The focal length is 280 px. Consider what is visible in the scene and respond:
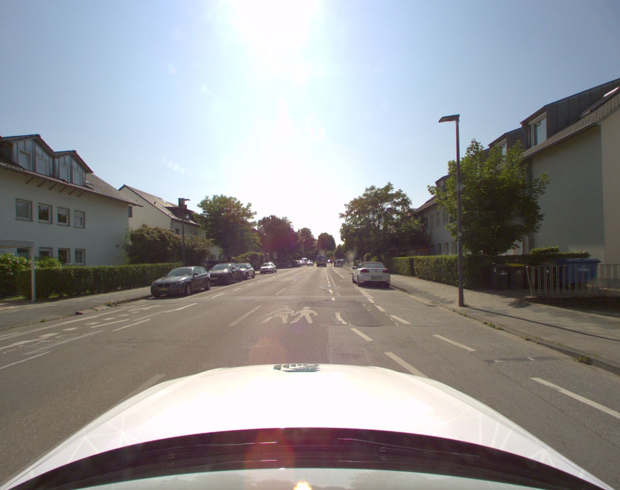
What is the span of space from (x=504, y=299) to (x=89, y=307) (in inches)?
575

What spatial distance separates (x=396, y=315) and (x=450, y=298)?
4632mm

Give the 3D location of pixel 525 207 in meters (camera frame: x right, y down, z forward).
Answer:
(9.11, -1.56, 12.68)

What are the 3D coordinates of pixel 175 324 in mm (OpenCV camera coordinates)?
(-3260, 1895, 6489)

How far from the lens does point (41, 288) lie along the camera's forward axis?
1155cm

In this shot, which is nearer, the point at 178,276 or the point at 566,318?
the point at 566,318

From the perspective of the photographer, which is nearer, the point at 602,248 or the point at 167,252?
the point at 602,248

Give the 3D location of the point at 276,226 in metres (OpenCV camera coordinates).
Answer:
(-8.22, -4.29, 67.27)

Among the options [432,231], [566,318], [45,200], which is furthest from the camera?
[432,231]

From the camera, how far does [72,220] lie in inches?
743

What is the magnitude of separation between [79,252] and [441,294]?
23.8 m

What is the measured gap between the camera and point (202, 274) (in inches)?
601

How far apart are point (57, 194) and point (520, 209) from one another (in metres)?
26.3

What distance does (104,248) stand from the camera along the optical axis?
70.7ft

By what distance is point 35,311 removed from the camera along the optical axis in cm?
902

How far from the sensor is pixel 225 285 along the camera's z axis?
60.8 feet

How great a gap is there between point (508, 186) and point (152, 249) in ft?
80.0

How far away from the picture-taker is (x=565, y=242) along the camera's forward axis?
1403 cm

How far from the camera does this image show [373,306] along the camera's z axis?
8788 mm

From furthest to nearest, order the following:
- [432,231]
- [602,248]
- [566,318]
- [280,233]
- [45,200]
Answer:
1. [280,233]
2. [432,231]
3. [45,200]
4. [602,248]
5. [566,318]

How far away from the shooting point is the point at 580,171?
43.7ft

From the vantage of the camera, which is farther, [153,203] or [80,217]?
[153,203]

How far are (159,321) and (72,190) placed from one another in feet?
59.4
